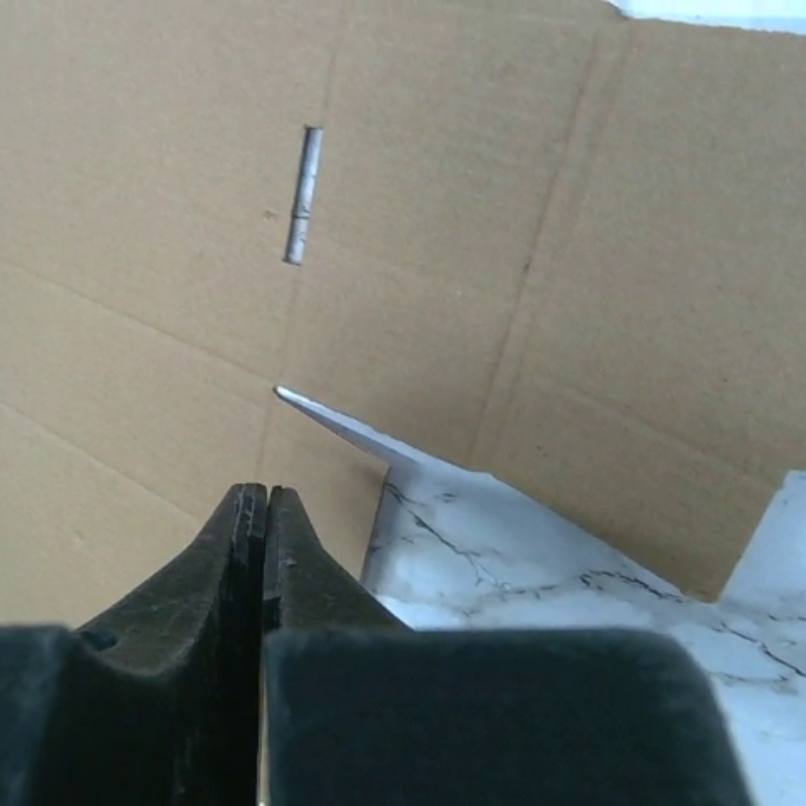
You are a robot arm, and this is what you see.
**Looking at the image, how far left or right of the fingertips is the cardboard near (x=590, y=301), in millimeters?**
right by 60

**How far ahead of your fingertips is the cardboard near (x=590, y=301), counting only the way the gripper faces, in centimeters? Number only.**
1.9

